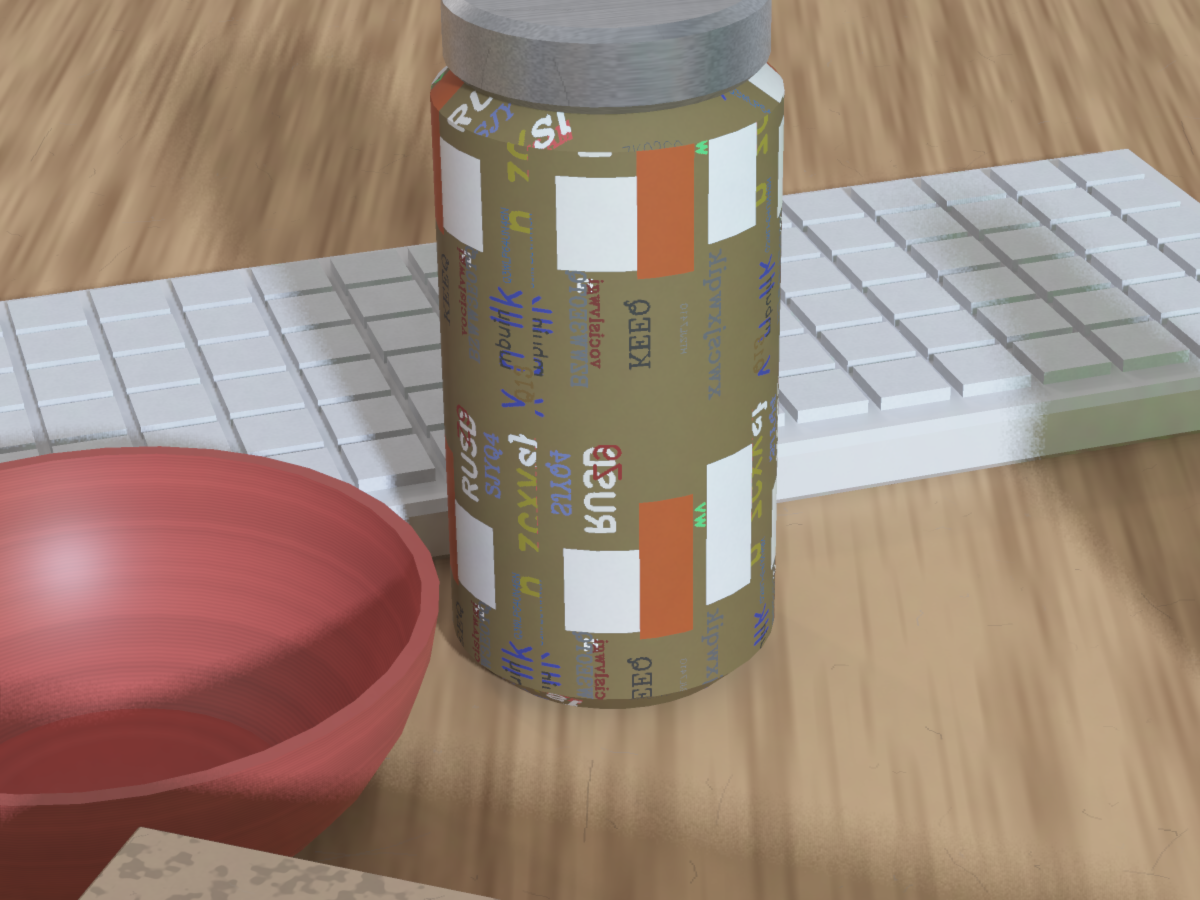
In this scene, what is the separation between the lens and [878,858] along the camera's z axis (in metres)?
0.48

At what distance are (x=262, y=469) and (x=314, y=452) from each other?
6.5cm

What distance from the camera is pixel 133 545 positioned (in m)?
0.52

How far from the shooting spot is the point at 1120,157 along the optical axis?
71.6 centimetres

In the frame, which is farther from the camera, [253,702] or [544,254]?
[253,702]

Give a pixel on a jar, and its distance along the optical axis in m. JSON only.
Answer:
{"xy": [610, 339], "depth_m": 0.479}

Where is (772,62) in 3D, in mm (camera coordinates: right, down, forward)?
(51, -115, 831)

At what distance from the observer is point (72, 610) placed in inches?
20.44

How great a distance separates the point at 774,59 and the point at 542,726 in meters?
0.36

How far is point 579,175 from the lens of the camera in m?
0.47

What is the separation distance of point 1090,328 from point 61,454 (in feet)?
0.78

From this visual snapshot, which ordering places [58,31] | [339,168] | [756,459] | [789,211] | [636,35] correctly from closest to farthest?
[636,35], [756,459], [789,211], [339,168], [58,31]

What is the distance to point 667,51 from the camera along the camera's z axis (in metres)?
0.46

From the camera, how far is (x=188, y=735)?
1.666ft

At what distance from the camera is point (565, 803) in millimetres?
495

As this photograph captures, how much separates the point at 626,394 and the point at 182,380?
15.6 centimetres

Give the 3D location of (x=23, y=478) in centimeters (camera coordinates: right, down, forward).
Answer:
(-10.6, 0.5, 51.4)

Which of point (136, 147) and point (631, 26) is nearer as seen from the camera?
point (631, 26)
